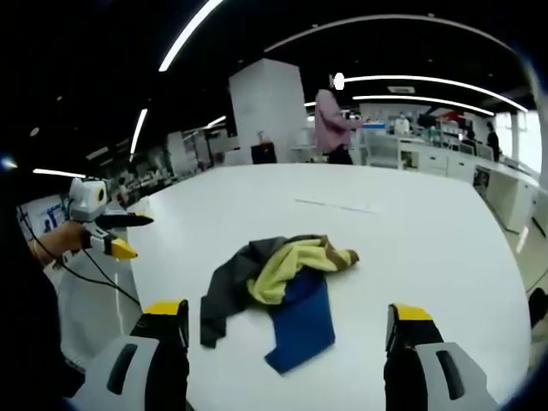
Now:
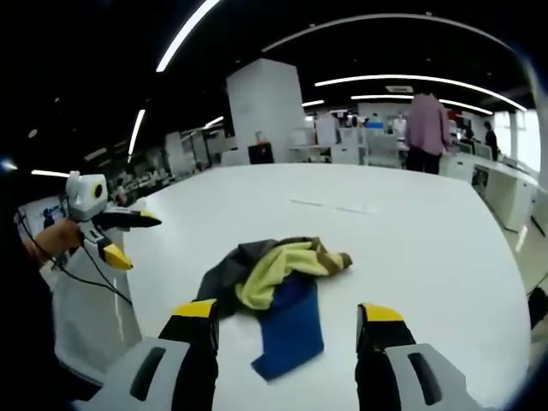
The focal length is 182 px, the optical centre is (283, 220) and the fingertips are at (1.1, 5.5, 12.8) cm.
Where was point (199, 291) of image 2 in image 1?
[209, 287]
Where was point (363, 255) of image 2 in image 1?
[369, 252]
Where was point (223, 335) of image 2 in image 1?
[234, 330]
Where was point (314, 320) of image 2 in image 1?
[325, 314]
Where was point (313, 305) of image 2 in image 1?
[324, 299]
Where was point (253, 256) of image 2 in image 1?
[264, 253]
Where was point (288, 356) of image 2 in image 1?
[300, 349]
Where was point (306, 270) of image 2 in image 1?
[316, 266]
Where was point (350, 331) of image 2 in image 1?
[360, 325]
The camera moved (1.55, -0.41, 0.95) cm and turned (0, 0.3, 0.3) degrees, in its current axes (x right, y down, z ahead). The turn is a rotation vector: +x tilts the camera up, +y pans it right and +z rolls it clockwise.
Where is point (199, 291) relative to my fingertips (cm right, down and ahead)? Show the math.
Match in image 1: (209, 287)
Lens distortion: too large to triangulate
Estimated depth ≈ 28.8 cm
Right of the camera ≈ -15.4 cm
Down from the camera ≈ 13.0 cm
From the fingertips = (right, down, depth) - fingertips = (-15.4, 13.0, 28.8) - (1.1, 5.5, 12.8) = (-16.5, 7.5, 16.0) cm
Between the fingers? no
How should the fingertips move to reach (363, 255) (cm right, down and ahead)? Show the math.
Match in image 1: (369, 252)
Lens distortion: small
Corrected for the turn = (369, 252) rotated by (0, -0.3, -0.3) degrees = (368, 251)
Shift in x = 368 - 363 = 5 px, too small to triangulate
Estimated depth ≈ 32.5 cm
Right of the camera ≈ 15.5 cm
Down from the camera ≈ 6.9 cm
From the fingertips = (right, down, depth) - fingertips = (15.5, 6.9, 32.5) - (1.1, 5.5, 12.8) = (14.4, 1.4, 19.7) cm
Between the fingers? no
